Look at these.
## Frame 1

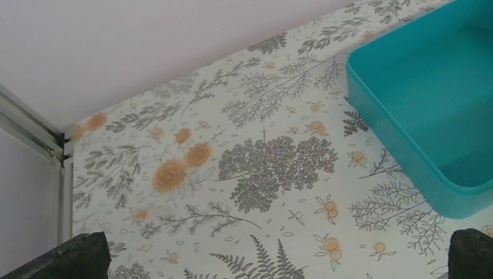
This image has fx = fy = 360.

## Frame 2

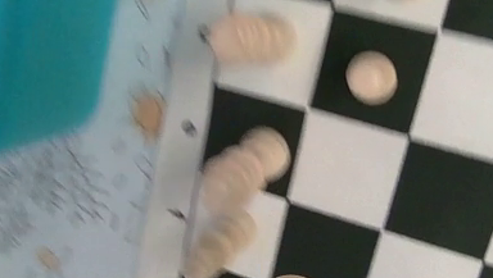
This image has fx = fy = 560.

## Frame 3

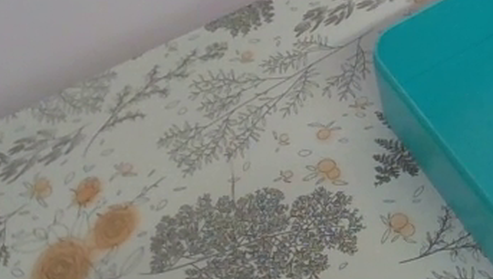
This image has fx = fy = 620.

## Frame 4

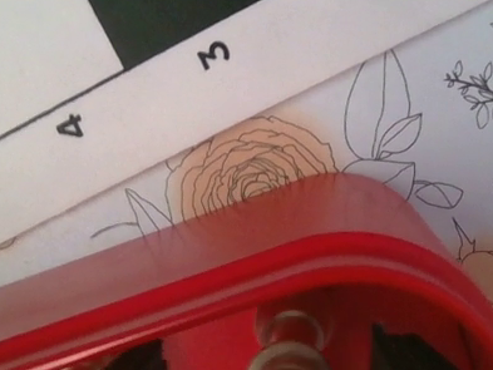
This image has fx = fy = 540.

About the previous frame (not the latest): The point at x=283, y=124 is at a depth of 412 mm.
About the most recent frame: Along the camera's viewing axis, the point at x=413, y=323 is 120 mm out.
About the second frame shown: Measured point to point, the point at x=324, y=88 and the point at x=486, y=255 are 83 mm apart.
